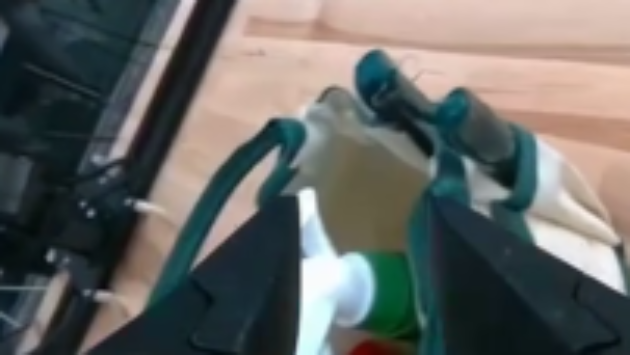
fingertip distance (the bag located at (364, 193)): 16cm
